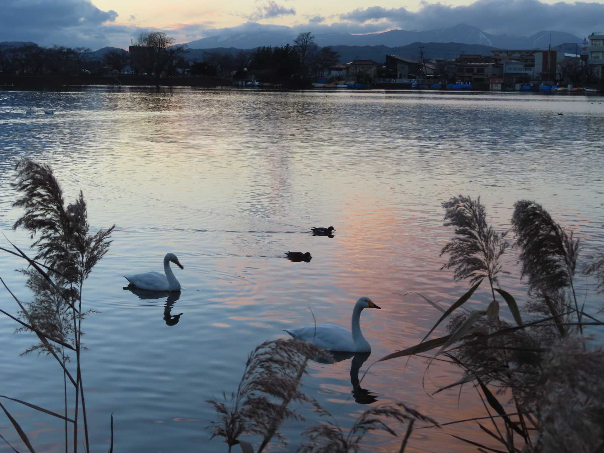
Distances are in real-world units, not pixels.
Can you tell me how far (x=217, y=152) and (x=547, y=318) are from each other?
19.7 m

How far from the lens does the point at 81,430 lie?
15.2ft

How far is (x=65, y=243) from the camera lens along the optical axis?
9.00 ft

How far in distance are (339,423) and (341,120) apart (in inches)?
1268

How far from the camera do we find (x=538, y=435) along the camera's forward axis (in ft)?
4.74

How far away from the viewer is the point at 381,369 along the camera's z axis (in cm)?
593

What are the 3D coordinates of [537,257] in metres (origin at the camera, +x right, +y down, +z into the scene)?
(0.95, 0.13, 2.55)

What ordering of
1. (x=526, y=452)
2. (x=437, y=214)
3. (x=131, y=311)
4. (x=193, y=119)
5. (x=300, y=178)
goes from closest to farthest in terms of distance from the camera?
(x=526, y=452) < (x=131, y=311) < (x=437, y=214) < (x=300, y=178) < (x=193, y=119)

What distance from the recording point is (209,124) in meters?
32.4

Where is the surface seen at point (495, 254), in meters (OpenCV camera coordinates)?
(0.89, 0.13, 2.91)

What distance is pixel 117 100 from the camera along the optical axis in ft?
179

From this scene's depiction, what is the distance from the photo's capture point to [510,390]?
16.2ft

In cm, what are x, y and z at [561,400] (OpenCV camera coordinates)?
(49, 33, 120)

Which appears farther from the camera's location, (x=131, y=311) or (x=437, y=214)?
(x=437, y=214)

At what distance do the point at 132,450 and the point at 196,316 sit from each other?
2.88 m

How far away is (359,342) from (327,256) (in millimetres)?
3513

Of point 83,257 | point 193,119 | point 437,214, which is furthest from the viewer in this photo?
point 193,119

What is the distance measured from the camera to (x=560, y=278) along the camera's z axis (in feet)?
8.30

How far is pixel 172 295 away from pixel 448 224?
5.41 meters

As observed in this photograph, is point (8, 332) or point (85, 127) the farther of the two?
point (85, 127)

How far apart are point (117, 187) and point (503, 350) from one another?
44.1 feet

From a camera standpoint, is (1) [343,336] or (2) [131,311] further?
(2) [131,311]

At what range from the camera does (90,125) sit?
30.5 metres
